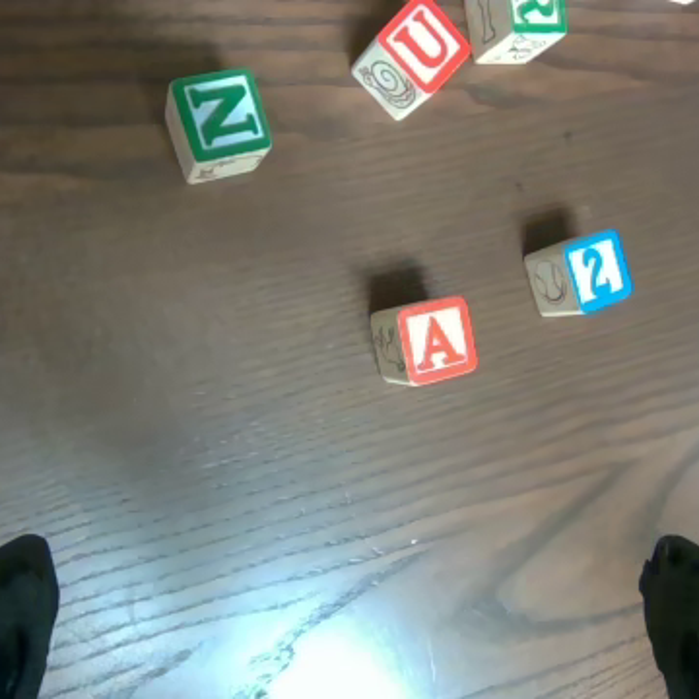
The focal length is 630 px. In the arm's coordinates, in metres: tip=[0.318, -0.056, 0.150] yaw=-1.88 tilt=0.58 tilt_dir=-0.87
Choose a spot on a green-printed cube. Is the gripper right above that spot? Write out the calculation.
Green-printed cube: at (501, 45)
Spot straight below the gripper: (205, 446)
Gap right in the picture ≈ 0.117 m
Gap up in the picture ≈ 0.167 m
Picture right, in the arm's axes = (cos(yaw), sin(yaw)) = (cos(-1.88), sin(-1.88)) = (-0.304, -0.953)
Picture up, in the arm's axes = (-sin(yaw), cos(yaw)) = (0.953, -0.304)
Move = gap right * picture right + gap up * picture up = 0.117 * (-0.304, -0.953) + 0.167 * (0.953, -0.304) = (0.124, -0.162) m
New position = tip + move = (0.318, -0.056) + (0.124, -0.162) = (0.442, -0.218) m
Length of the move = sqrt(0.124^2 + (-0.162)^2) = 0.204 m
Lined up (within 0.02 m)? 0.204 >= 0.02, so no
